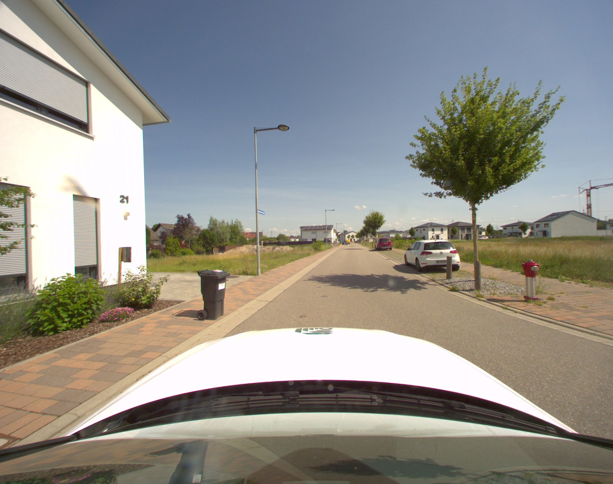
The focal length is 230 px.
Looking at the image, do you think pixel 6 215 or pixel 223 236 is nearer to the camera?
pixel 6 215

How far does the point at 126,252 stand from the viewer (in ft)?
18.6

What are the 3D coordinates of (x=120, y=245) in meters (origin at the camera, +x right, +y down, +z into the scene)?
(-5.61, 0.15, 6.74)

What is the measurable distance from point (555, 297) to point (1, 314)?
1104 cm

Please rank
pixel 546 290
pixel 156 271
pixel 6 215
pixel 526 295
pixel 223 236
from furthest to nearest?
pixel 223 236, pixel 156 271, pixel 546 290, pixel 526 295, pixel 6 215

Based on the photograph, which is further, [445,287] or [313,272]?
[313,272]

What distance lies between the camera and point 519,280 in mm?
7762

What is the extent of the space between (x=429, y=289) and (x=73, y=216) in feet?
32.5

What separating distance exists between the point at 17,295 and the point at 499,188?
11.5 meters

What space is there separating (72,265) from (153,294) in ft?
7.42

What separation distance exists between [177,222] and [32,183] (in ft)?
156

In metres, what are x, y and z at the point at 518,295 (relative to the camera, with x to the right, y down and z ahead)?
(5.30, 1.37, 5.84)

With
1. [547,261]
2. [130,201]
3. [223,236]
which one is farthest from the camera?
[223,236]

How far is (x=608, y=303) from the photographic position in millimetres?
5046

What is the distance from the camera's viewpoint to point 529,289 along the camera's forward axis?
17.6ft

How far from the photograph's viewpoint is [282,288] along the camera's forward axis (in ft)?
25.5

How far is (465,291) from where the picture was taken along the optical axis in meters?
6.76

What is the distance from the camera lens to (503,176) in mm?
6969

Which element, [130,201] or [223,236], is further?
[223,236]

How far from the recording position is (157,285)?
529 cm

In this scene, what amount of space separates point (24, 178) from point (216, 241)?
51.2m

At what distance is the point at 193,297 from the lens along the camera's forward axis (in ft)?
20.8

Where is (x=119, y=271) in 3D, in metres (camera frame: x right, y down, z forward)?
(-4.75, 0.76, 5.70)
